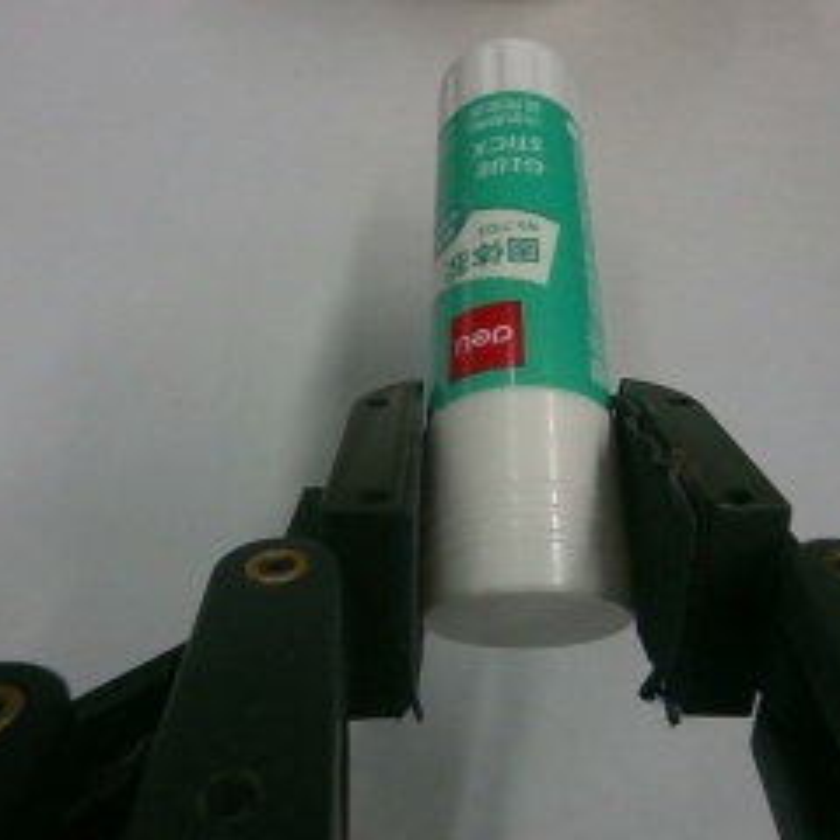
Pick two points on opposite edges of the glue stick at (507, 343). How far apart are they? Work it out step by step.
True size: about 2.0 cm
Edge pixels: (435, 343), (600, 343)
Apparent size = 600 - 435 = 165 px
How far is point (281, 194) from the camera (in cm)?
19.8
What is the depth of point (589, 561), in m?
0.08
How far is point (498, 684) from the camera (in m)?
0.14
